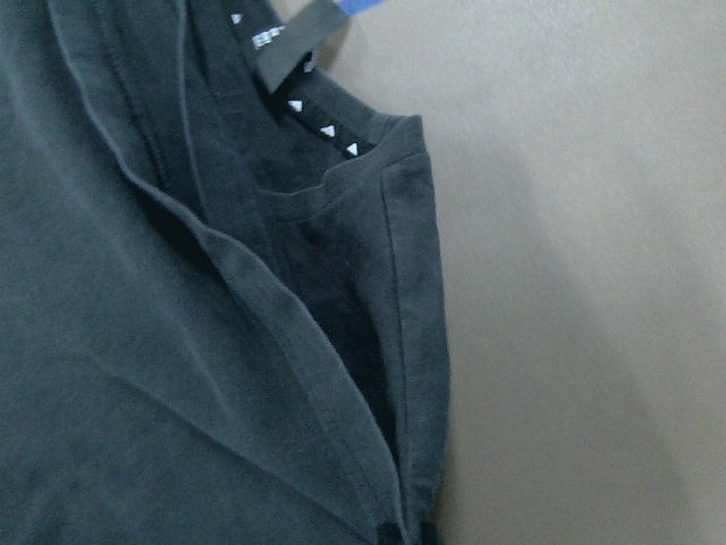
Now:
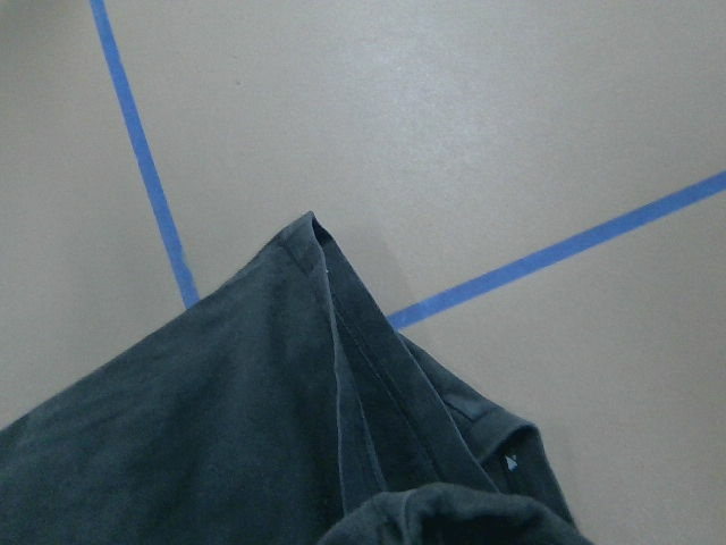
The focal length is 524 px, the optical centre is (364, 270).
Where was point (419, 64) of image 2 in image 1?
out of view
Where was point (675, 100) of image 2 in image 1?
out of view
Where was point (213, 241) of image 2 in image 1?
out of view
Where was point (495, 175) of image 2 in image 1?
out of view
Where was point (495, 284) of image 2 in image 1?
out of view
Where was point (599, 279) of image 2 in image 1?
out of view
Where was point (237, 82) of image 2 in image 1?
out of view
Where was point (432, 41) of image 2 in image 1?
out of view
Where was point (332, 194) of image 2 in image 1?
out of view
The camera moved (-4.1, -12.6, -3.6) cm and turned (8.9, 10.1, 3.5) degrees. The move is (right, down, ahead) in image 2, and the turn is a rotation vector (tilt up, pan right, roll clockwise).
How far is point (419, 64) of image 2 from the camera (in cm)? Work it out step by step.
In image 1: out of view, so can't triangulate
Estimated depth ≈ 33.5 cm
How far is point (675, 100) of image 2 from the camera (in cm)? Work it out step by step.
In image 1: out of view, so can't triangulate
Estimated depth ≈ 31.0 cm
